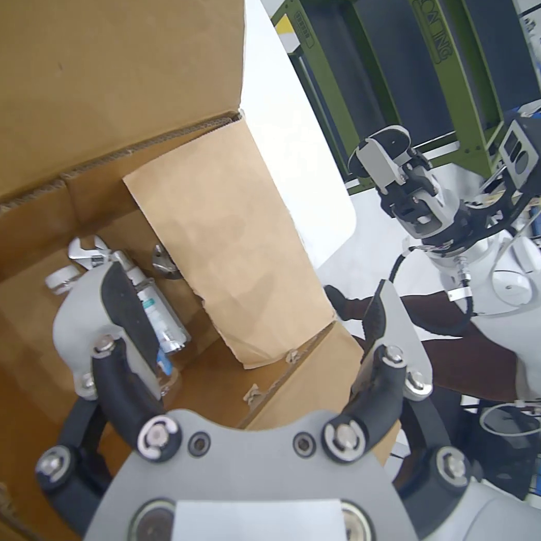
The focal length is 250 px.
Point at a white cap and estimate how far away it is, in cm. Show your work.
Pixel: (67, 274)
Endpoints: (50, 289), (74, 265)
Size in pixels = sqrt((74 - 50)**2 + (289 - 265)**2) = 34 px
True size ~ 3.3 cm
Depth = focal length * true size / size in pixels = 250 * 3.3 / 34 = 24.3 cm
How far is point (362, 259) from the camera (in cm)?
158.4
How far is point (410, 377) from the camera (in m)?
0.08
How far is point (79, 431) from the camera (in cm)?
7.2
